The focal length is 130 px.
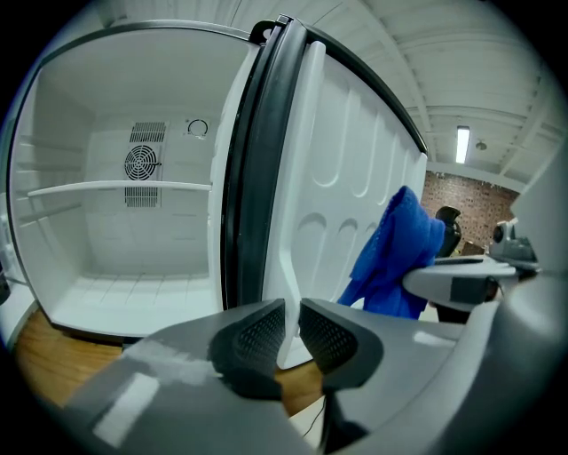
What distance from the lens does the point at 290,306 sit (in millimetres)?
108

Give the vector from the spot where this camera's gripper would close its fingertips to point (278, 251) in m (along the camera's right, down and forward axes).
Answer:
(-0.018, -0.036, 0.003)

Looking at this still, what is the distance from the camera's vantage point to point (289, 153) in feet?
0.321

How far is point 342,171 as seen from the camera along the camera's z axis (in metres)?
0.138

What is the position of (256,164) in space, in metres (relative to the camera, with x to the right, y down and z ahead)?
(-0.025, -0.050, 0.094)

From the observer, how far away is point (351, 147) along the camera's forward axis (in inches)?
5.28

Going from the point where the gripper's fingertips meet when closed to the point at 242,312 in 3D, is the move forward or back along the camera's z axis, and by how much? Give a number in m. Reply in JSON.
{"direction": "back", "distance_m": 0.029}

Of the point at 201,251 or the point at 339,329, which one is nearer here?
the point at 339,329

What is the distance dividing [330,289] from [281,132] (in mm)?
213

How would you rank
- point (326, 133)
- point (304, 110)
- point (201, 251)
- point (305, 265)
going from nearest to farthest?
1. point (304, 110)
2. point (326, 133)
3. point (305, 265)
4. point (201, 251)

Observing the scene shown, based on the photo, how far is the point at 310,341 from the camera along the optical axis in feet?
0.303

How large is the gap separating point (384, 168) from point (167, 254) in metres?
0.502

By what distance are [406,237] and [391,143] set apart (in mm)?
186

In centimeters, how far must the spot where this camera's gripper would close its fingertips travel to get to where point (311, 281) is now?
6.7

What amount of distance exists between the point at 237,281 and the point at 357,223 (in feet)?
0.542

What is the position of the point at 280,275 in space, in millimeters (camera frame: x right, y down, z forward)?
(-7, 37, 109)

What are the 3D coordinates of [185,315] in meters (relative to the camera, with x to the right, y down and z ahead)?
(-0.176, 0.142, 0.172)

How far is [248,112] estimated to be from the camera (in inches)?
3.27

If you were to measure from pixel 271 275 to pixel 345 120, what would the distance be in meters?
0.189

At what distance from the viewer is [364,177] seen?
157mm

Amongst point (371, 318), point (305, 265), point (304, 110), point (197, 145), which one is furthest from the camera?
point (197, 145)

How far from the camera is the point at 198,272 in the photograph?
0.936ft

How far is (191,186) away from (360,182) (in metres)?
0.345

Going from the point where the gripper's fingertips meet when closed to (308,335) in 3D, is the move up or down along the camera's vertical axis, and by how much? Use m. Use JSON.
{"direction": "down", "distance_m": 0.033}

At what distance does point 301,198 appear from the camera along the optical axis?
0.126 m
